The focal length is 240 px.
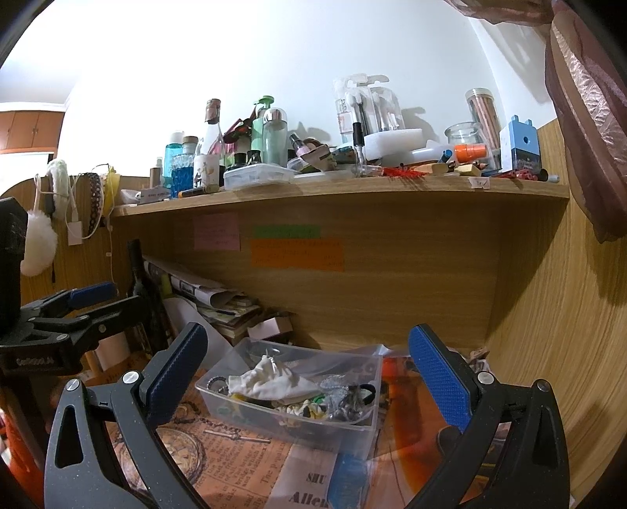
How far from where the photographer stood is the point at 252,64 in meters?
0.466

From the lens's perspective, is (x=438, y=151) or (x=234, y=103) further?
(x=234, y=103)

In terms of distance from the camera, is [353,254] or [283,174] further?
[353,254]

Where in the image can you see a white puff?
[37, 243]

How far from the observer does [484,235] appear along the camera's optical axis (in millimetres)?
363

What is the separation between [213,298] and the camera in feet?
1.535

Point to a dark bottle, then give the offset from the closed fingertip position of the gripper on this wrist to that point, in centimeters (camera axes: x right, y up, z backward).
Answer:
(137,274), offset (-32.9, 0.6, -25.4)

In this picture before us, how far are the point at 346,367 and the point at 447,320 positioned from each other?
22.3 cm

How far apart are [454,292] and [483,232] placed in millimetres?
130

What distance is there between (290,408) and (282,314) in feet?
0.770

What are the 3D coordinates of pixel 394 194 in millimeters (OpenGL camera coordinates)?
(93, 69, -242)

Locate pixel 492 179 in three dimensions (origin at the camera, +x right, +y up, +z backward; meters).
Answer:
(0.181, 0.077, -0.176)

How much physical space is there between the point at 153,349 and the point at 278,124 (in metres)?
0.480

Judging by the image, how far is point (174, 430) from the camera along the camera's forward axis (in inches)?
10.26

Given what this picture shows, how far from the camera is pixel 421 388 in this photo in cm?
36.3

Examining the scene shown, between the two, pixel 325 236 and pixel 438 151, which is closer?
pixel 438 151

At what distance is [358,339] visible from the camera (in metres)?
0.487

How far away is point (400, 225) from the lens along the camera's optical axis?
420 mm

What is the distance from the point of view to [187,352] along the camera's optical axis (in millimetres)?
87
